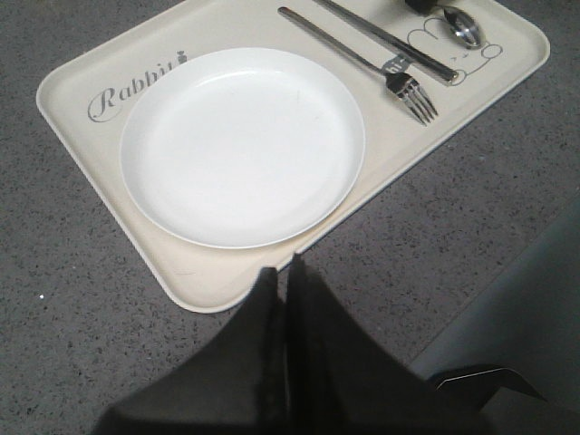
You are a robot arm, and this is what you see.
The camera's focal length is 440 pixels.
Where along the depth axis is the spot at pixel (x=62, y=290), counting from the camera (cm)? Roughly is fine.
about 30 centimetres
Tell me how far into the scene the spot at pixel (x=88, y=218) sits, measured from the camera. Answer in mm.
about 330 millimetres
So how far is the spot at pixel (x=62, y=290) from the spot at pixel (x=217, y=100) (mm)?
about 187 millimetres
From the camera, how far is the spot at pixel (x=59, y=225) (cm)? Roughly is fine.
about 33 centimetres
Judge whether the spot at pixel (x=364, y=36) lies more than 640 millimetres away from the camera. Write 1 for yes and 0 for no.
0
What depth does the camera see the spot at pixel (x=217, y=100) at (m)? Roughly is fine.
about 0.38 metres
